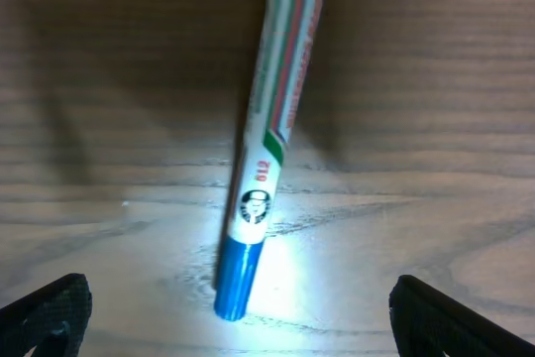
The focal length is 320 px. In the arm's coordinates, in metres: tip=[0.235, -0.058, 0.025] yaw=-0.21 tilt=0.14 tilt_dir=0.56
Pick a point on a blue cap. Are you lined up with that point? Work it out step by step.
Blue cap: pixel (247, 260)
Going straight down, the gripper lands at: (226, 245)
Error right in the image ≈ 0.008 m
Error up in the image ≈ -0.005 m
Image right, in the arm's axes = (cos(yaw), sin(yaw)) = (cos(-0.21), sin(-0.21)) = (0.978, -0.208)
Image up, in the arm's axes = (-sin(yaw), cos(yaw)) = (0.208, 0.978)
Move = error right * image right + error up * image up = 0.008 * (0.978, -0.208) + (-0.005) * (0.208, 0.978) = (0.007, -0.007) m
New position = tip + move = (0.235, -0.058) + (0.007, -0.007) = (0.242, -0.065) m
Length of the move = sqrt(0.007^2 + (-0.007)^2) = 0.010 m
Lined up (within 0.02 m)? 0.010 < 0.02, so yes
